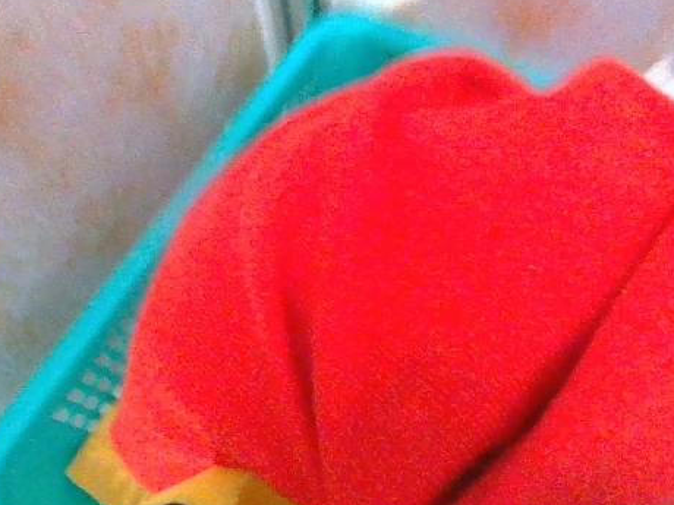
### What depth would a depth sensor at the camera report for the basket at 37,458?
29.5 cm

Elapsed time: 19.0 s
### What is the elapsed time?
19.0 seconds

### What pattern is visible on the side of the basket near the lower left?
The side of the basket has a grid of small perforations.

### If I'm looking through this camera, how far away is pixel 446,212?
8.5 cm

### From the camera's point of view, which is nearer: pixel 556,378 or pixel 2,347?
pixel 556,378

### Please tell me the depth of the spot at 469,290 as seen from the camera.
7.7 cm

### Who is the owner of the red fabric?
The photo does not show who owns the red fabric.

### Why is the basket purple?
The basket is teal, not purple.

